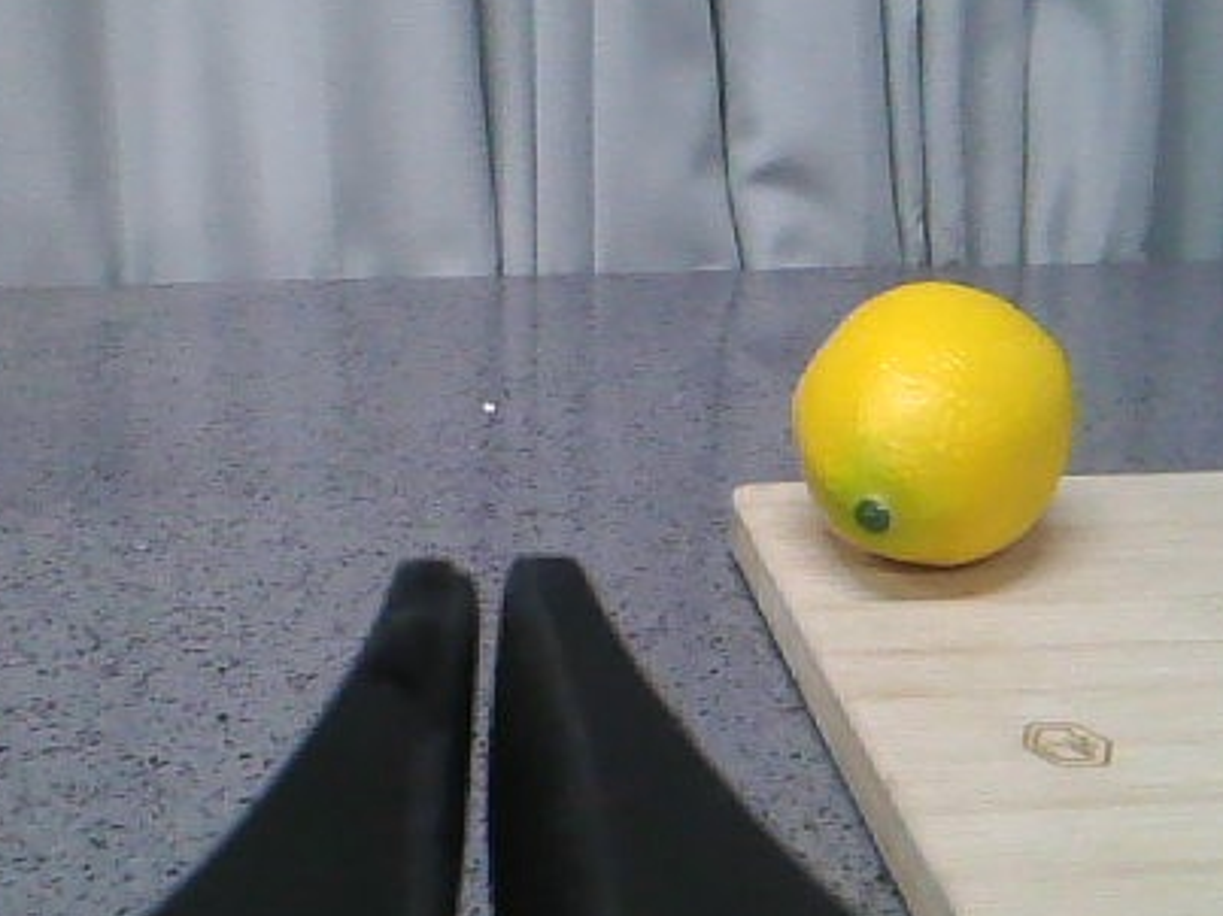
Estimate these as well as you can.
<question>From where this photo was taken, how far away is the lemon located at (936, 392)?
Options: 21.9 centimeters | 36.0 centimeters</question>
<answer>36.0 centimeters</answer>
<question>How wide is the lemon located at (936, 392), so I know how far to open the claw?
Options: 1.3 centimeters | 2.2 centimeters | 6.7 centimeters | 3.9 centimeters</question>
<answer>6.7 centimeters</answer>
